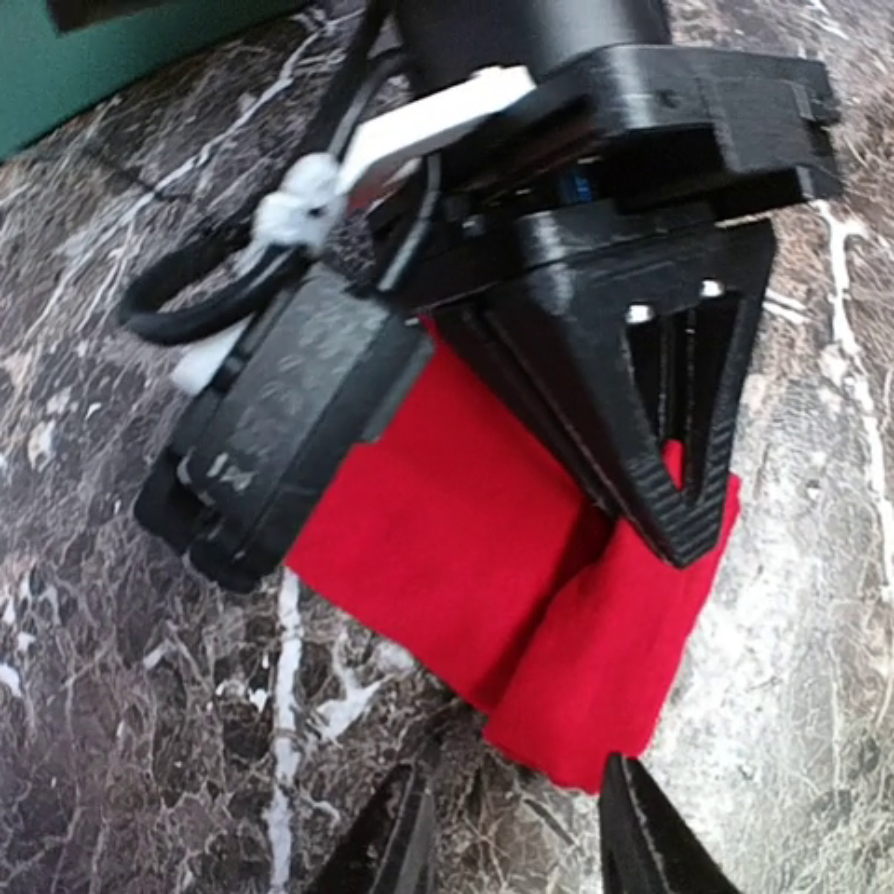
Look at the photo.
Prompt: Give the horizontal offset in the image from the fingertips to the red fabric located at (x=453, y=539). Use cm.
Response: 1.4 cm to the left

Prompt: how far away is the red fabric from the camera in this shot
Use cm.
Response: ~15.7 cm

